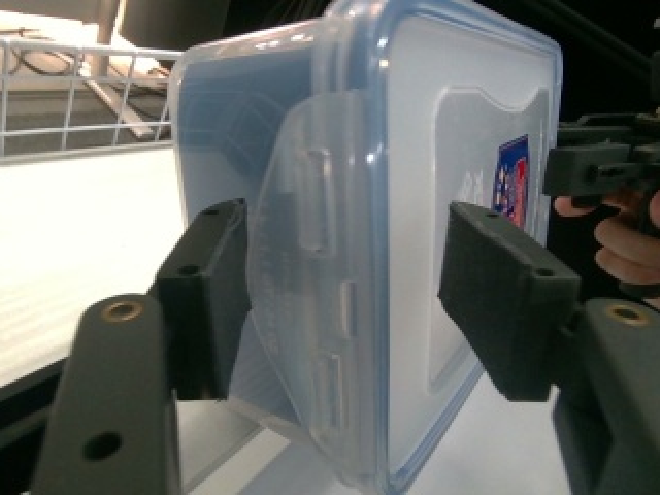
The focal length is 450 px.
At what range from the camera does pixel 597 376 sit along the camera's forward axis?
6.4cm

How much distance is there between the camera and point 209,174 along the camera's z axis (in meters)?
0.156

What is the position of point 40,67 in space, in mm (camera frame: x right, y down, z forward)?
(-1075, -670, 1605)

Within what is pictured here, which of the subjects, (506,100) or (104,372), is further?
(506,100)

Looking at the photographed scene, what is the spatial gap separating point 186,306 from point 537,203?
0.716ft

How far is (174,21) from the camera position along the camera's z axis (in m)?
1.786

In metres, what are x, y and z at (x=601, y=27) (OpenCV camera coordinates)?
(0.622, -0.505, 1.036)

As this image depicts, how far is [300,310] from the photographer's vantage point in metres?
0.133

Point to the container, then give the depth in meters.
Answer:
(397, 155), 0.115 meters

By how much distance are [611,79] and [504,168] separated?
107.0 cm

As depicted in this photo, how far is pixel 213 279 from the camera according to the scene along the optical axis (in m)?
0.082

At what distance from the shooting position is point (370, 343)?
11.7 centimetres

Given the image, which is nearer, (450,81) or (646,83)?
(450,81)

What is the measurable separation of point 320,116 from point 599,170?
0.172 metres

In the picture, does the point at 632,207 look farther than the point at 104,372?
Yes

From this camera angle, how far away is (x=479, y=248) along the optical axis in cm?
9.4

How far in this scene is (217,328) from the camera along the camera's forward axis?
3.26 inches

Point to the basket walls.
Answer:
(5, 93)

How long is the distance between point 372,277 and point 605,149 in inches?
6.83
